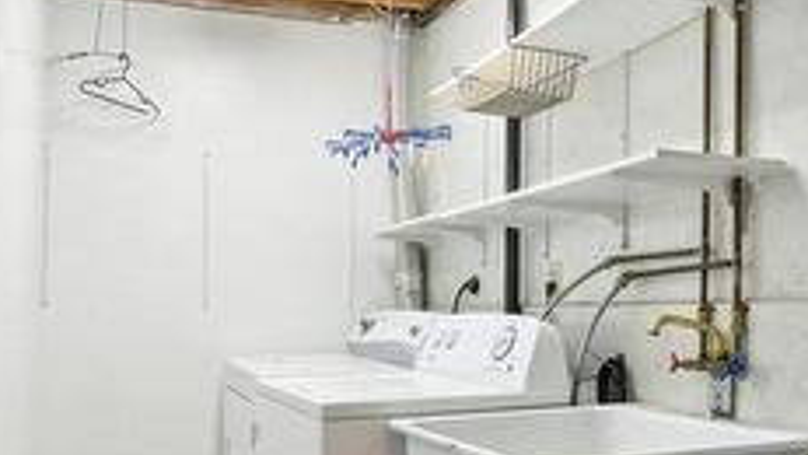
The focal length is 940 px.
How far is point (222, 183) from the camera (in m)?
3.470
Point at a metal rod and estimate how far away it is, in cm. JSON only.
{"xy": [743, 106], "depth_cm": 202.1}
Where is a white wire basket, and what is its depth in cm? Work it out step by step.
Location: (515, 82)
Endpoints: (435, 99), (582, 64)
Apparent size = √((582 − 435)² + (99 − 64)²) = 151 px
Actual size ≈ 39.9 cm
Depth = focal length × actual size ÷ apparent size = 940 × 39.9 ÷ 151 = 248.4 cm
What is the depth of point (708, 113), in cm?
211.0
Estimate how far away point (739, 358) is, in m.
1.994
